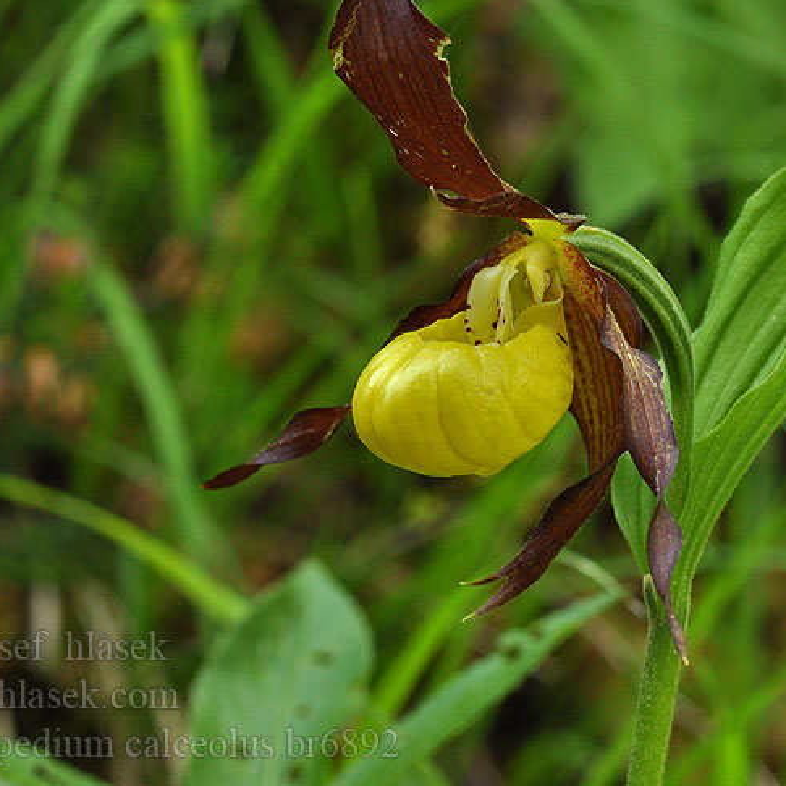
What's the camera depth reading for the twisted brown sepal @ 413,86? [centimetres] Answer in a sentence.

I'd say 25.7 centimetres.

In this picture, how far from the camera is the dark maroon petal @ 649,456? [centimetres] Tell me briefly.

25.0 centimetres from the camera.

Under 36 centimetres from the camera, the spot at pixel 376,28? True or false?

True

What depth would a depth sensor at the camera report for the spot at pixel 555,314? [centimetres] Answer in a sentence.

The depth is 28.5 centimetres.

Checking: how far is the spot at pixel 600,298 from my camera right now? [centimetres] Answer in a sentence.

I'd say 27.4 centimetres.

What is the distance between the camera and the spot at pixel 618,257? [centimetres] Tell me briefly.

Close to 25.4 centimetres.

